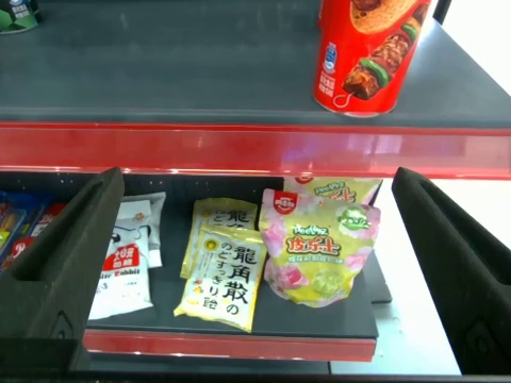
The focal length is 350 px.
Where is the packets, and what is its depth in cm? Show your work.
Position in the image: (322, 255)
Edges: (263, 238), (365, 262)
Apparent size = √((365 − 263)² + (262 − 238)²) = 105 px
Physical size ≈ 16.3 cm
Distance from the camera = focal length × physical size ÷ apparent size = 350 × 16.3 ÷ 105 = 54.3 cm
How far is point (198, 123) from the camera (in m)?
0.260
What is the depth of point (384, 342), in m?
1.080
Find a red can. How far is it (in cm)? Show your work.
Position in the image: (369, 53)
Edges: (320, 52), (411, 59)
Apparent size = √((411 − 320)² + (59 − 52)²) = 91 px
Physical size ≈ 6.2 cm
Distance from the camera = focal length × physical size ÷ apparent size = 350 × 6.2 ÷ 91 = 23.8 cm
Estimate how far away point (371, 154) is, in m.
0.270
